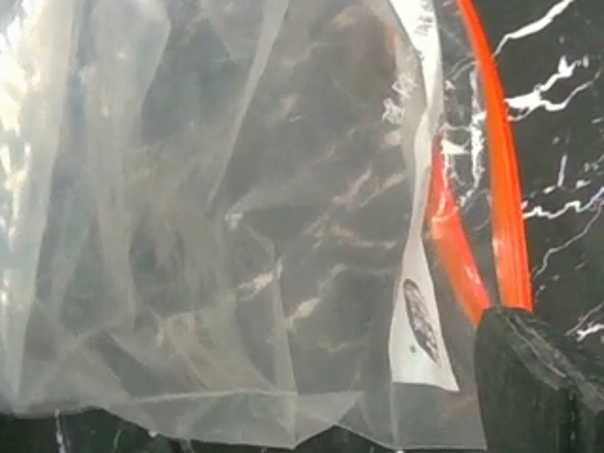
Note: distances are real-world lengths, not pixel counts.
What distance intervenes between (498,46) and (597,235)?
13.3cm

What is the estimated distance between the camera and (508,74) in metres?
0.446

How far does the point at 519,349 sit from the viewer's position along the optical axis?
123 mm

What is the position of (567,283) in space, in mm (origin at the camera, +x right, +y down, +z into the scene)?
(122, 26, 377)

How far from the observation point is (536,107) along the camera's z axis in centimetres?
42.8

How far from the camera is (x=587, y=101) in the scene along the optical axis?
1.361 ft

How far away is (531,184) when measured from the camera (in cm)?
40.9

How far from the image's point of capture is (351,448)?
391 millimetres

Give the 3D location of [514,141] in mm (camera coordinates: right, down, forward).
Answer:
(110, -44, 425)

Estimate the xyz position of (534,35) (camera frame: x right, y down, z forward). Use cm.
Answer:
(12.8, -10.5, 44.9)

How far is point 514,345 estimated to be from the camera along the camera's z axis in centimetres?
12.6

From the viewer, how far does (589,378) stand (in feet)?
0.346

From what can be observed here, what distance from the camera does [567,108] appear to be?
418mm
